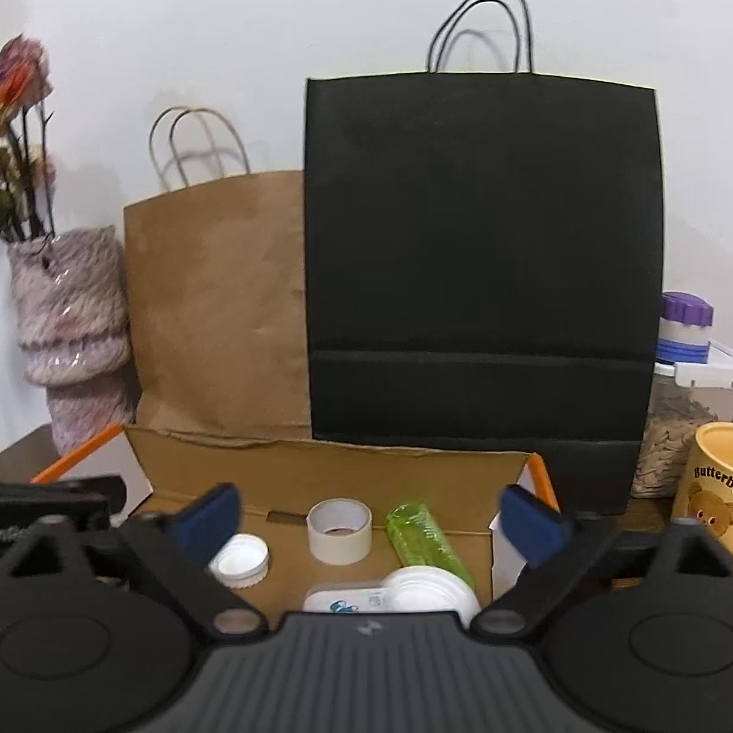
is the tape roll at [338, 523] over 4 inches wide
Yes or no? no
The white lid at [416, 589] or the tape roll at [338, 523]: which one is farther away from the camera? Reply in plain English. The tape roll is farther.
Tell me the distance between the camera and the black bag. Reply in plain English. 10.9 inches from the camera.
